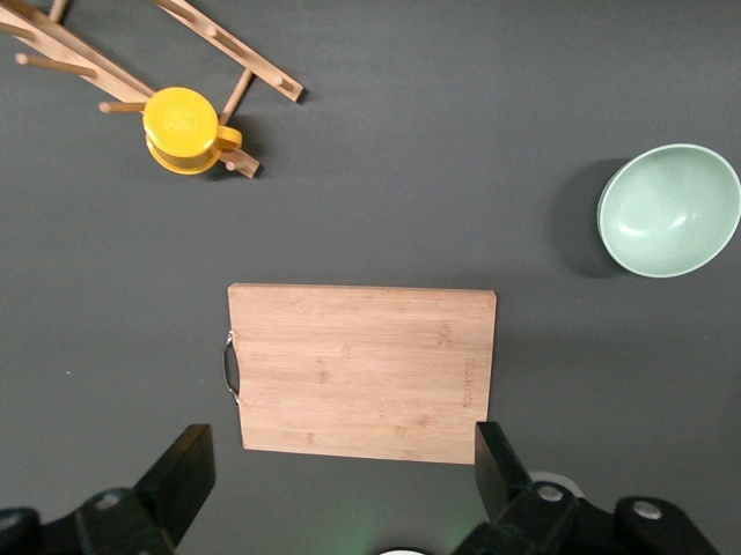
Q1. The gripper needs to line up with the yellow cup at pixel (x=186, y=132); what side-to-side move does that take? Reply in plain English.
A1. About 16.8 cm to the left, I think.

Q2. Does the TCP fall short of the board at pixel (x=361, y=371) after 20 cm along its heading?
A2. yes

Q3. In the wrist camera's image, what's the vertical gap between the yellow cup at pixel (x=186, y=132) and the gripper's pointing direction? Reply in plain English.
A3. Shift 18.2 cm up to line up.

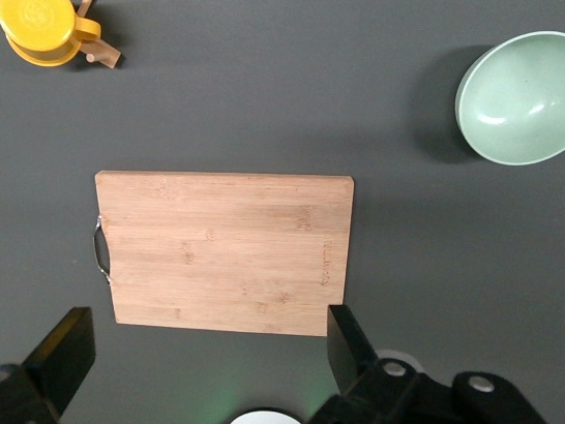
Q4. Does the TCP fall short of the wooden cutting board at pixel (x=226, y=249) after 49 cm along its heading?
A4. no

